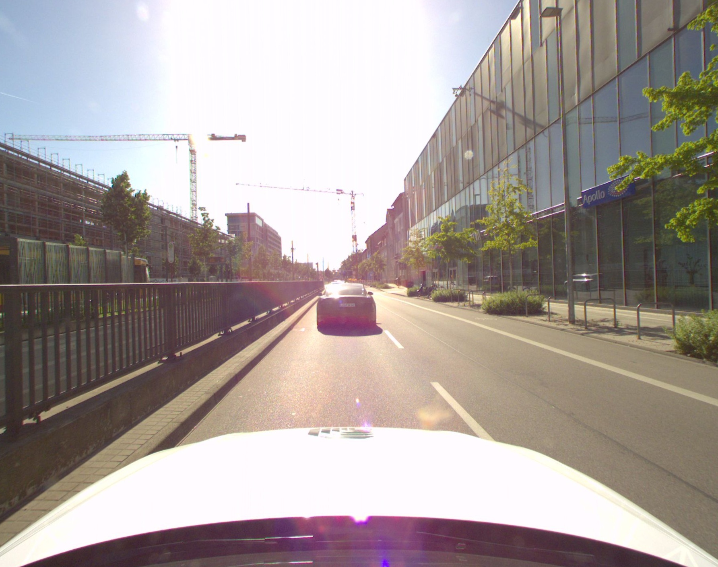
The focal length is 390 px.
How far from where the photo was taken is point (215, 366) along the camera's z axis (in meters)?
6.11

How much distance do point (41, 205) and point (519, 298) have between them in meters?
77.7

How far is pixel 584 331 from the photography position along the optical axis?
11.3m

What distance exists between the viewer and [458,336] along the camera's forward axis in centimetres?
1058

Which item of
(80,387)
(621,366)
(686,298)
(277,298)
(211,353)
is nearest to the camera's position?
(80,387)

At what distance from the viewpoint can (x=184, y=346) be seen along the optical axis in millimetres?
5315

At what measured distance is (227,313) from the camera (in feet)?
24.4

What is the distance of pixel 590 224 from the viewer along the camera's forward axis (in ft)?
58.4

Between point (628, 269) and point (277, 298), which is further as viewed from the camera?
point (628, 269)

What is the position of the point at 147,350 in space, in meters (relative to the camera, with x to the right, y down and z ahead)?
(-2.43, 0.76, 4.33)

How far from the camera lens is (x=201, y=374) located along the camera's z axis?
18.0ft

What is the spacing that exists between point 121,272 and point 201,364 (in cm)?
1552

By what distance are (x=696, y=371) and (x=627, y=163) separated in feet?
14.9

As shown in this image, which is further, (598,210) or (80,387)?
(598,210)

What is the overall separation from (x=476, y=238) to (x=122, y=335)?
3036 centimetres

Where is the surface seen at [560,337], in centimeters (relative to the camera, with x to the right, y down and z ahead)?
(509, 136, 1032)

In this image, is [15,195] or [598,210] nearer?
[598,210]

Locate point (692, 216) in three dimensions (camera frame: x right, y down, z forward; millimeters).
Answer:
(6882, -1380, 8579)

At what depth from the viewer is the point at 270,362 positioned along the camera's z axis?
728cm

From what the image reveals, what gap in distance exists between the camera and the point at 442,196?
137 ft

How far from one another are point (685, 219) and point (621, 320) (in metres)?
5.04

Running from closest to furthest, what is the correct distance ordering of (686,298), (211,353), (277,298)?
(211,353), (277,298), (686,298)

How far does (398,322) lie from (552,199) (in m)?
12.3
